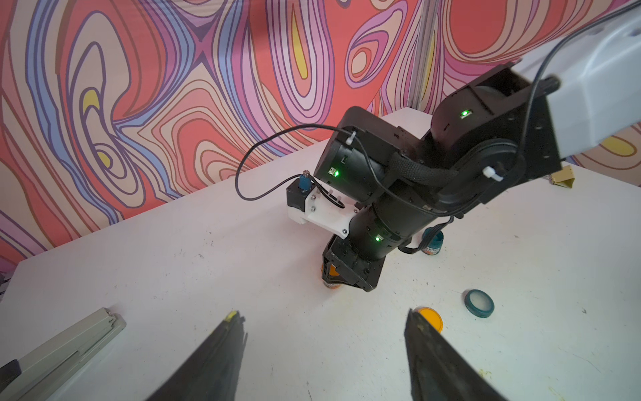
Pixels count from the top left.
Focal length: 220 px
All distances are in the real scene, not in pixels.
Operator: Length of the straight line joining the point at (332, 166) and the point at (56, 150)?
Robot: ~544 mm
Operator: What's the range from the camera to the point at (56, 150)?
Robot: ~411 mm
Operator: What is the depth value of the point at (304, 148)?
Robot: ~679 mm
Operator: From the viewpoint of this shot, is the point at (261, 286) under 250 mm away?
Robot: nope
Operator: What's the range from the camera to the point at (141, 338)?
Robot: ~320 mm
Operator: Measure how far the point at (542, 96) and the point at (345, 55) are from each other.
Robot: ~604 mm
